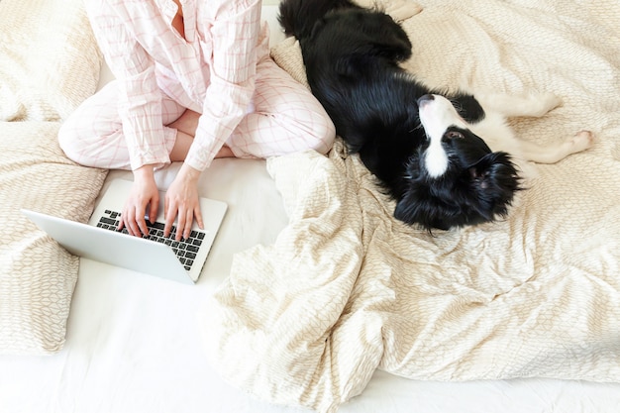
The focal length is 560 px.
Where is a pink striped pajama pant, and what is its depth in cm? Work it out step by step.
Location: (249, 140)
Opposite edges: (58, 134), (328, 116)
Span in pixels = √((328 - 58)² + (134 - 116)²) = 271 px
Physical span ≈ 71.1 cm
Depth = focal length · physical span / span in pixels = 560 · 71.1 / 271 = 146.9 cm
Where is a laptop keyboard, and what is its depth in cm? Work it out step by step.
Location: (157, 236)
Opposite edges: (101, 217), (197, 250)
Span in pixels = √((197 - 101)² + (250 - 217)²) = 102 px
Physical span ≈ 24.8 cm
Depth = focal length · physical span / span in pixels = 560 · 24.8 / 102 = 136.2 cm
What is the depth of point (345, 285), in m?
1.24
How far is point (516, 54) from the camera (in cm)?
166.9
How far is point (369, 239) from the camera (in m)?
1.37
